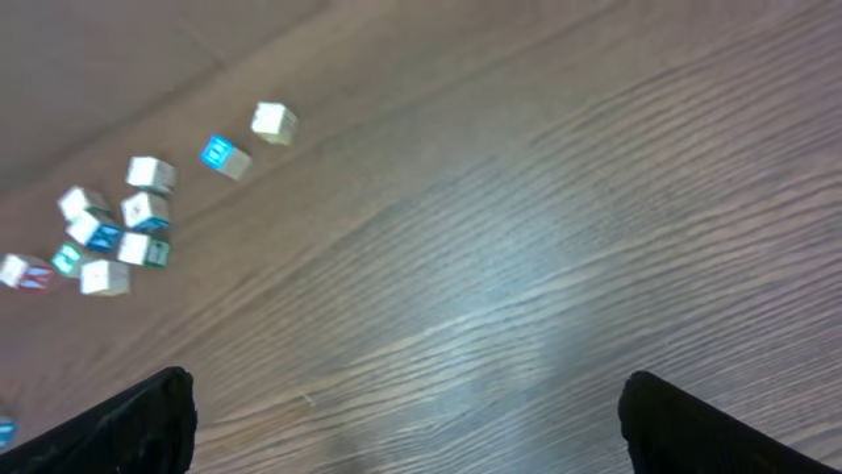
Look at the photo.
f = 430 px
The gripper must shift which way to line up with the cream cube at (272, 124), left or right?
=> Left.
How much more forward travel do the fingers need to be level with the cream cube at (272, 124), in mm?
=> Approximately 361 millimetres.
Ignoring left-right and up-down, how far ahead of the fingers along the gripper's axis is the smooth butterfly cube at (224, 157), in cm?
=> Approximately 35.3 centimetres.
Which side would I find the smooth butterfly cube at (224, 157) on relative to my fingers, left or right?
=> Left.
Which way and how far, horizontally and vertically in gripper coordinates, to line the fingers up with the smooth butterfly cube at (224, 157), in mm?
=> 199 millimetres to the left and 36 millimetres down.
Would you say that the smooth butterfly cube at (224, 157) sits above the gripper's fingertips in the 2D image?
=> Yes.
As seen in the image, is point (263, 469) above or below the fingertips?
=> Below.
